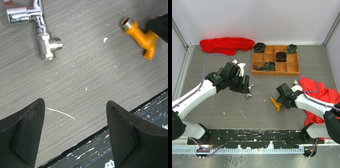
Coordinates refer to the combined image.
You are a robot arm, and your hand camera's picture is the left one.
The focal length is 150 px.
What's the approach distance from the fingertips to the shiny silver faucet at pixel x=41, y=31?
approx. 13.8 cm
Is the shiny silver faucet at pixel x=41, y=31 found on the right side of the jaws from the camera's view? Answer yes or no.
no
